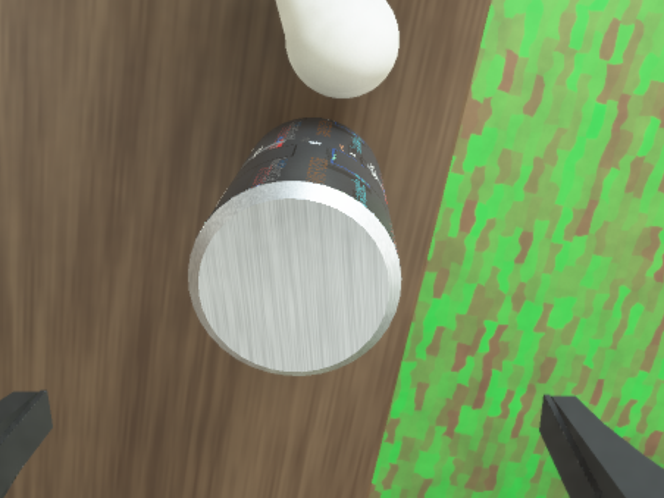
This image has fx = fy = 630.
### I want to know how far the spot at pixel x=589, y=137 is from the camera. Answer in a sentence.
Relative to the camera, the spot at pixel x=589, y=137 sits at a depth of 107.5 centimetres.

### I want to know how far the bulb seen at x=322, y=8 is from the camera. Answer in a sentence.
Relative to the camera, the bulb seen at x=322, y=8 sits at a depth of 23.7 centimetres.

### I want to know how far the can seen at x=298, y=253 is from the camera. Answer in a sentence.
Relative to the camera, the can seen at x=298, y=253 sits at a depth of 18.7 centimetres.

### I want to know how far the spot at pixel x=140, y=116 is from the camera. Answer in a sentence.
Relative to the camera, the spot at pixel x=140, y=116 sits at a depth of 29.6 centimetres.

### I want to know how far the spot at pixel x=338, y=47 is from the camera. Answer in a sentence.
Relative to the camera, the spot at pixel x=338, y=47 sits at a depth of 23.7 centimetres.

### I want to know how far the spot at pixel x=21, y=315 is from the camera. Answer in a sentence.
Relative to the camera, the spot at pixel x=21, y=315 sits at a depth of 33.5 centimetres.

